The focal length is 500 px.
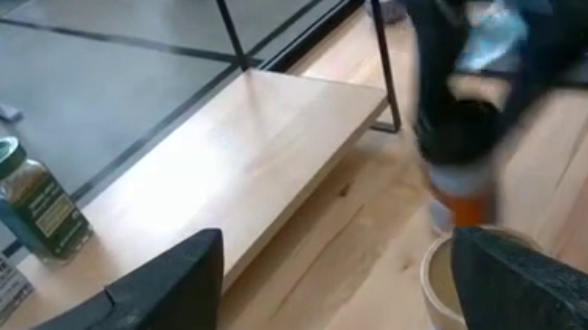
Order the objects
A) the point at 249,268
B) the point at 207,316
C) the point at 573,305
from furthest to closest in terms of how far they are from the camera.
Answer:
the point at 249,268, the point at 207,316, the point at 573,305

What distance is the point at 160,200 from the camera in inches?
18.09

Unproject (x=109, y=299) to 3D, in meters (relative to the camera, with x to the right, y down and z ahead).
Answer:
(-0.027, 0.019, 0.071)

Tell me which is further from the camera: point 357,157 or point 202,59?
point 202,59

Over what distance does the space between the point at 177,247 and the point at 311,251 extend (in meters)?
0.336

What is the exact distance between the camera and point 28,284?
407 millimetres

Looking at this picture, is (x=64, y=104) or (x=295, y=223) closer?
(x=295, y=223)

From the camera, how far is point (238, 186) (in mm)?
444

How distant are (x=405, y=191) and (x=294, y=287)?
131 millimetres

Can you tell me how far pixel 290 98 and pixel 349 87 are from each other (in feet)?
0.205

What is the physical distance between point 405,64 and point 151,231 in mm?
356

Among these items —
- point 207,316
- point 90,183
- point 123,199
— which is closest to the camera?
point 207,316

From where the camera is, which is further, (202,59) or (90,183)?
(202,59)

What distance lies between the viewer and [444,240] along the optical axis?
256 millimetres

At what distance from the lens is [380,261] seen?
1.301 feet

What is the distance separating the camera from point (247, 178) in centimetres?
44.8

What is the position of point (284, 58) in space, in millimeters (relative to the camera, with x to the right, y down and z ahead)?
(-13, -142, 666)

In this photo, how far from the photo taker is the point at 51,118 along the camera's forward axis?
3.006m

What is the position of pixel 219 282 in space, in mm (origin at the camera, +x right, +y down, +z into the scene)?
(-15, 24, 104)

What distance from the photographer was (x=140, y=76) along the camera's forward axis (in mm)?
3121

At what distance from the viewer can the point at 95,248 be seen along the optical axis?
0.433 meters

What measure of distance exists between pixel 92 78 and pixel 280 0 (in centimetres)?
135.5

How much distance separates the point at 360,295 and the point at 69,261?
0.250 m
